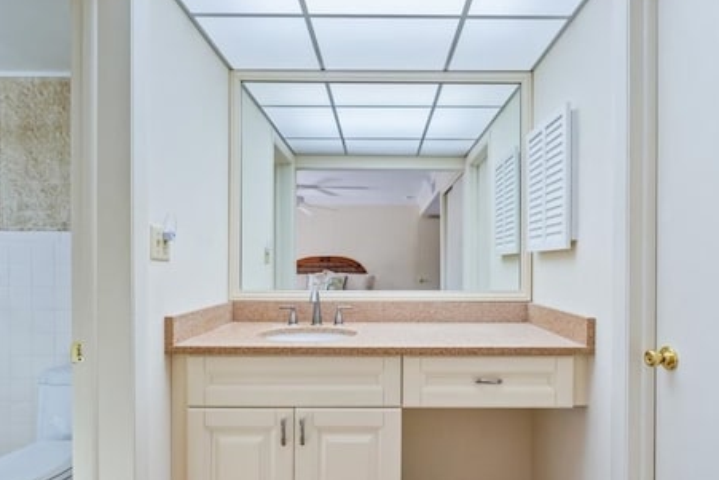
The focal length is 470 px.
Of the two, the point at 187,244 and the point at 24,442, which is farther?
the point at 24,442

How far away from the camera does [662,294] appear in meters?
1.24

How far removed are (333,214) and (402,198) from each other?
0.34m

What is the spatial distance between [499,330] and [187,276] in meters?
1.25

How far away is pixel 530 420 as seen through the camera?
211 centimetres

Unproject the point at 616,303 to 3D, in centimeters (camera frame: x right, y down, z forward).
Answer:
(75, 19, 132)

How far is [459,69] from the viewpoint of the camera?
2.12m

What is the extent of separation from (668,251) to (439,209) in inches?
44.5

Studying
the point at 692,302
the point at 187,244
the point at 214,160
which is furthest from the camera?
the point at 214,160

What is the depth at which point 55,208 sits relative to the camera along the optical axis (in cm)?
237

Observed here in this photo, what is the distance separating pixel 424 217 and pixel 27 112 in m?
2.01

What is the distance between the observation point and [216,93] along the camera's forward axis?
2.05m

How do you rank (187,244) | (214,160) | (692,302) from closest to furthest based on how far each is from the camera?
(692,302), (187,244), (214,160)

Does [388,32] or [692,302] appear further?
[388,32]

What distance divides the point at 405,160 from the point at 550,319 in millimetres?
1019

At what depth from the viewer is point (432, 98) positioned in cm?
221

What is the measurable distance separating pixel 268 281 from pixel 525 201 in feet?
4.10

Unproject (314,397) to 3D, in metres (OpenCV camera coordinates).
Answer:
(-0.15, 0.53, 1.55)

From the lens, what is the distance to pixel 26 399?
2.34 metres

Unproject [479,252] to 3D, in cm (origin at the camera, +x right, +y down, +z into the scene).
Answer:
(58, 7, 222)

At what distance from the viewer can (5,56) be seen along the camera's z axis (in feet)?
7.39

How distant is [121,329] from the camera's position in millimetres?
1329

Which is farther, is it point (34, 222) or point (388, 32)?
point (34, 222)
